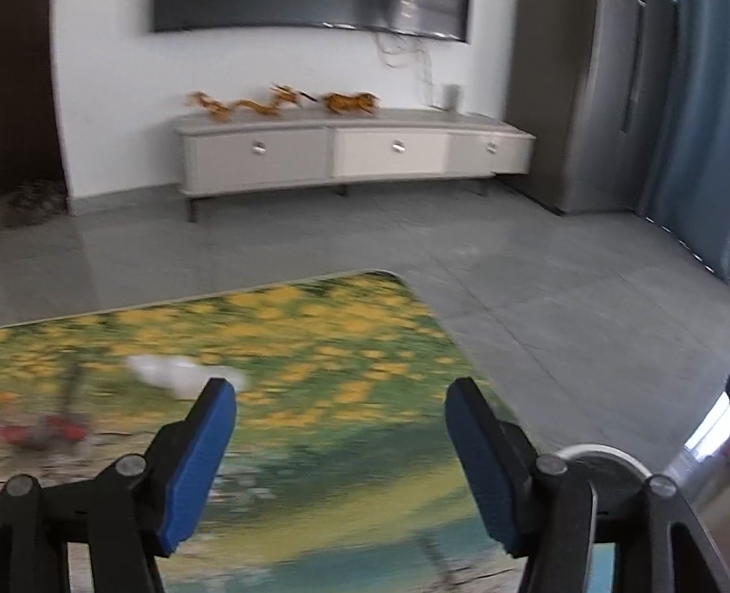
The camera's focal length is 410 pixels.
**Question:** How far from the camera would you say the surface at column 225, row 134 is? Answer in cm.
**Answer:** Maybe 143.8 centimeters.

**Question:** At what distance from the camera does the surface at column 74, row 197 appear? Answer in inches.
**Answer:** It's about 62.0 inches away.

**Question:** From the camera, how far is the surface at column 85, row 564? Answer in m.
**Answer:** Looks like 0.182 meters.

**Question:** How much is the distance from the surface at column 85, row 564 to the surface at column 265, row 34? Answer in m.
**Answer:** Estimated: 1.902 meters.

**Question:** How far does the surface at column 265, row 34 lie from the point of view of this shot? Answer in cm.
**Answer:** Somewhere near 150.8 centimeters.

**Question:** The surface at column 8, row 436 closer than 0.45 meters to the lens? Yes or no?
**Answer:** yes

